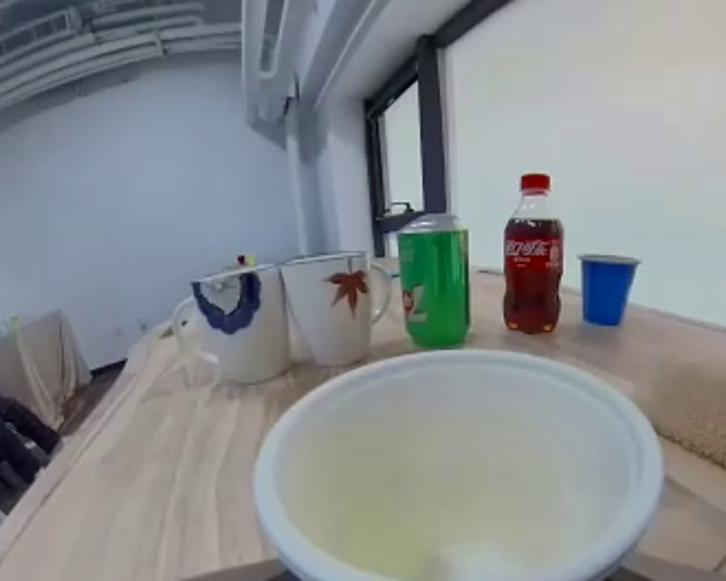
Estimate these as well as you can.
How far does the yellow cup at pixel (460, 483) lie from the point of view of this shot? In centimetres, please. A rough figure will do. 8
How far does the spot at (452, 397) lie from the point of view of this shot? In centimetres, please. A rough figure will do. 8
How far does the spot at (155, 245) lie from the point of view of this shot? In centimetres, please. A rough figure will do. 302
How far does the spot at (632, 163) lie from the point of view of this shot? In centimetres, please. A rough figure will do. 73
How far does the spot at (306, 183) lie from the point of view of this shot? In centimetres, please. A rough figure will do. 296
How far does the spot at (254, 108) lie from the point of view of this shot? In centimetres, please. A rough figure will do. 293
